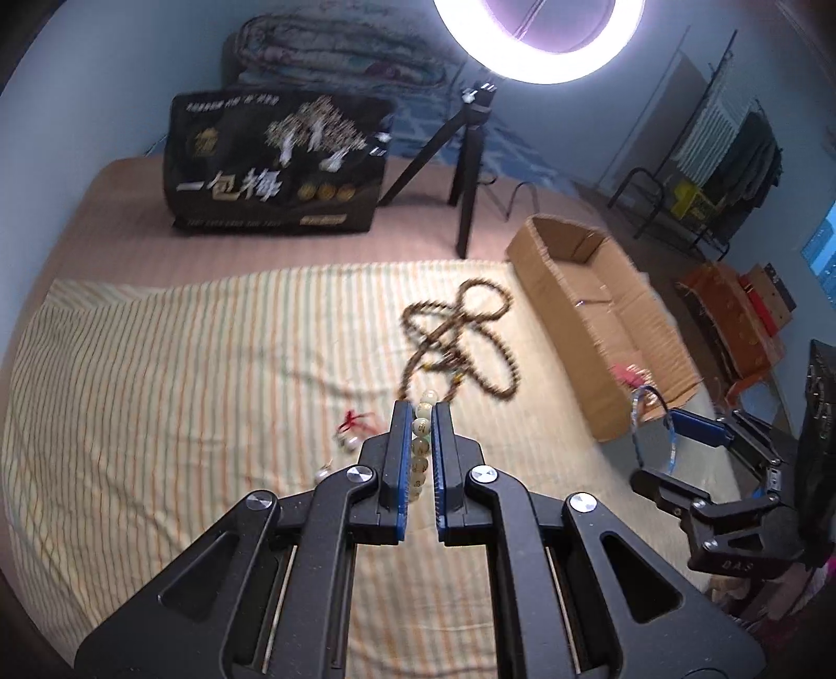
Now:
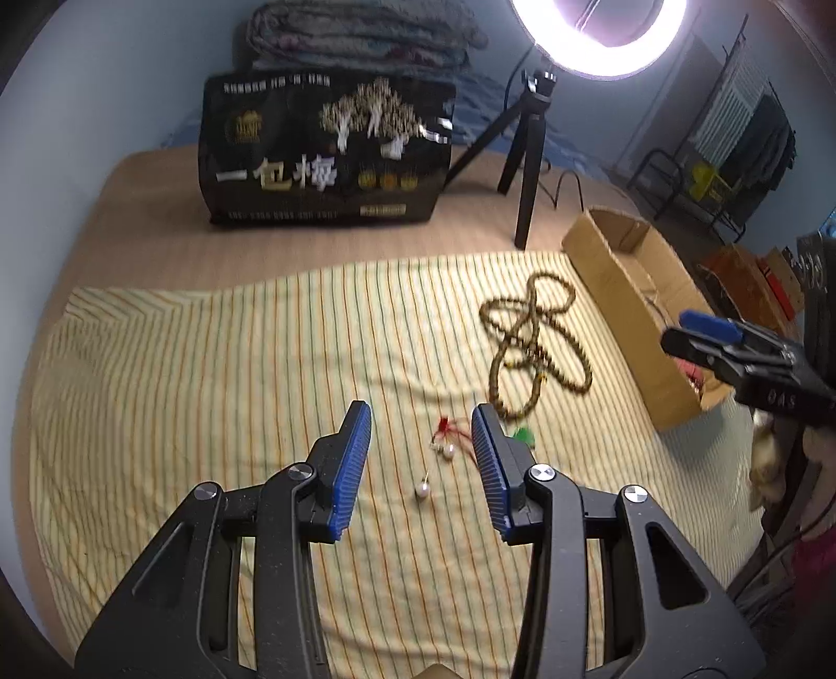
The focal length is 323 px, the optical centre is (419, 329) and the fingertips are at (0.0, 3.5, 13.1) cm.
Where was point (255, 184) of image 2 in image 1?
[208, 194]
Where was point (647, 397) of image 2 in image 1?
[586, 406]
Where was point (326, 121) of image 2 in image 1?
[271, 137]
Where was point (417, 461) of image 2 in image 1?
[321, 449]
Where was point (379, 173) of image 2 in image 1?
[318, 185]
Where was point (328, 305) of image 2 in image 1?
[261, 304]
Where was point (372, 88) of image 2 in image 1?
[315, 106]
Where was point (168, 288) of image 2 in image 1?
[131, 283]
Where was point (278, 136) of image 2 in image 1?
[231, 151]
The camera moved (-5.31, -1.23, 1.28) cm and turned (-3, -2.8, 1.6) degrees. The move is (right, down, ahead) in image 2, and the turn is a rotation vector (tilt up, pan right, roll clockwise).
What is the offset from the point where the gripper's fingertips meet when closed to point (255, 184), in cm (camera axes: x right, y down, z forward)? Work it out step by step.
Same point in image 1: (208, 194)
Lens distortion: too large to triangulate
Estimated depth ≈ 23.7 cm
Right of the camera ≈ -14.4 cm
Down from the camera ≈ -12.8 cm
From the fingertips = (right, down, depth) − fingertips = (-14.4, -12.8, 23.7) − (0.0, 3.5, 13.1) = (-14.4, -16.3, 10.6) cm
Between the fingers? no
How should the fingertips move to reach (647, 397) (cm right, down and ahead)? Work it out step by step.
Same point in image 1: (586, 406)
Lens distortion: too large to triangulate
Estimated depth ≈ 25.6 cm
Right of the camera ≈ 22.7 cm
Down from the camera ≈ 6.7 cm
From the fingertips = (right, down, depth) − fingertips = (22.7, 6.7, 25.6) − (0.0, 3.5, 13.1) = (22.7, 3.2, 12.5) cm
Between the fingers? no
